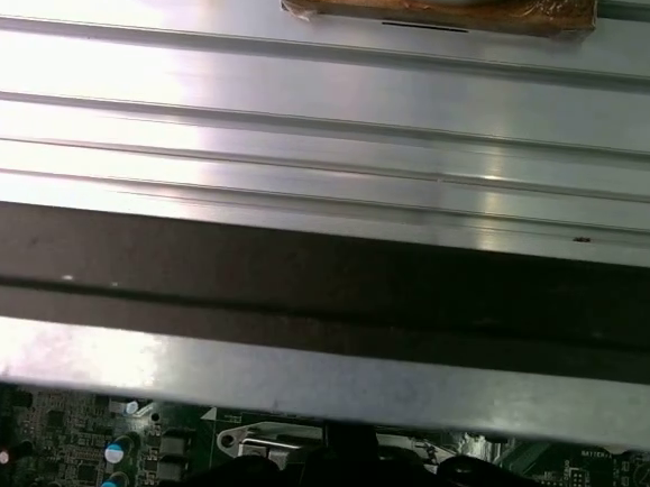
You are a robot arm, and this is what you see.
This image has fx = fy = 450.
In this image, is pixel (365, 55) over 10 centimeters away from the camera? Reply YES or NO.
YES
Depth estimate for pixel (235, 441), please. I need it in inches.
About 7.3 inches.
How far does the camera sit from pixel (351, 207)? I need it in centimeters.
About 22.7 centimeters from the camera.
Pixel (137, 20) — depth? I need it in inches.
Roughly 9.0 inches.
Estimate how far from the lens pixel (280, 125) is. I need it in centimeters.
22.9 centimeters.
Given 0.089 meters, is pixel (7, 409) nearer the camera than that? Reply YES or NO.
NO
